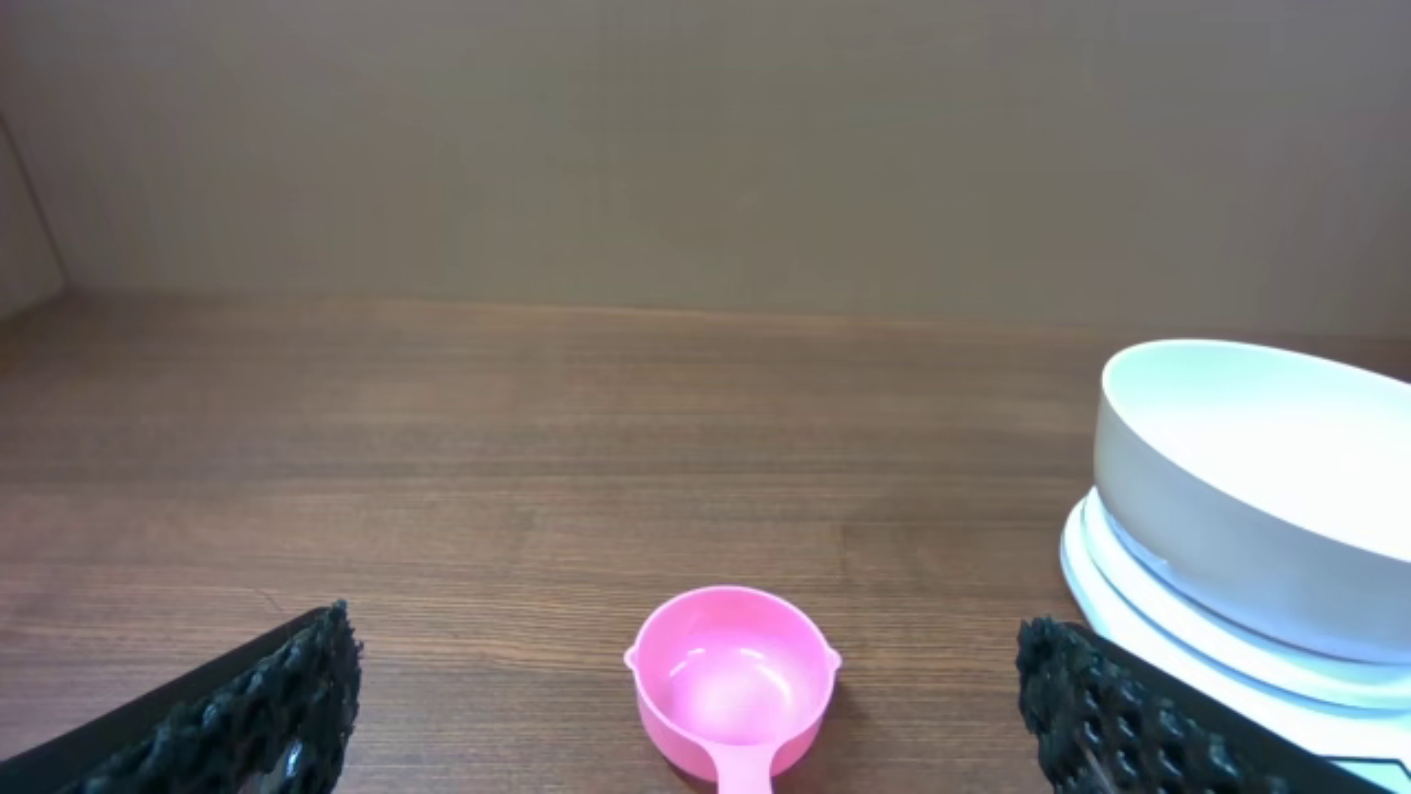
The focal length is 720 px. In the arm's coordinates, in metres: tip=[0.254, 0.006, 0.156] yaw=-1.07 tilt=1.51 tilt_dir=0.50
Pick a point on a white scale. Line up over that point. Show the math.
White scale: pixel (1330, 702)
Where the gripper would land: below the image
Gap right in the image ≈ 0.237 m
Gap up in the image ≈ 0.108 m
Image right, in the arm's axes = (cos(yaw), sin(yaw)) = (cos(-1.07), sin(-1.07)) = (0.480, -0.877)
Image up, in the arm's axes = (-sin(yaw), cos(yaw)) = (0.877, 0.480)
Move = gap right * image right + gap up * image up = 0.237 * (0.480, -0.877) + 0.108 * (0.877, 0.480) = (0.208, -0.156) m
New position = tip + move = (0.254, 0.006) + (0.208, -0.156) = (0.462, -0.150) m
Length of the move = sqrt(0.208^2 + (-0.156)^2) = 0.260 m
Lined up already (within 0.02 m)? 0.260 >= 0.02, so no
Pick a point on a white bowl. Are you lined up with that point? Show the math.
White bowl: pixel (1251, 455)
Where the gripper would land: below the image
Gap right in the image ≈ 0.280 m
Gap up in the image ≈ 0.233 m
Image right, in the arm's axes = (cos(yaw), sin(yaw)) = (cos(-1.07), sin(-1.07)) = (0.480, -0.877)
Image up, in the arm's axes = (-sin(yaw), cos(yaw)) = (0.877, 0.480)
Move = gap right * image right + gap up * image up = 0.280 * (0.480, -0.877) + 0.233 * (0.877, 0.480) = (0.339, -0.134) m
New position = tip + move = (0.254, 0.006) + (0.339, -0.134) = (0.593, -0.128) m
Length of the move = sqrt(0.339^2 + (-0.134)^2) = 0.365 m
Lined up (within 0.02 m)? 0.365 >= 0.02, so no
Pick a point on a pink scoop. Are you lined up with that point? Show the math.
Pink scoop: pixel (733, 660)
Where the gripper would land: below the image
Gap right in the image ≈ 0.017 m
Gap up in the image ≈ 0.135 m
Image right, in the arm's axes = (cos(yaw), sin(yaw)) = (cos(-1.07), sin(-1.07)) = (0.480, -0.877)
Image up, in the arm's axes = (-sin(yaw), cos(yaw)) = (0.877, 0.480)
Move = gap right * image right + gap up * image up = 0.017 * (0.480, -0.877) + 0.135 * (0.877, 0.480) = (0.127, 0.050) m
New position = tip + move = (0.254, 0.006) + (0.127, 0.050) = (0.381, 0.056) m
Length of the move = sqrt(0.127^2 + 0.050^2) = 0.136 m
Lined up (within 0.02 m)? 0.136 >= 0.02, so no
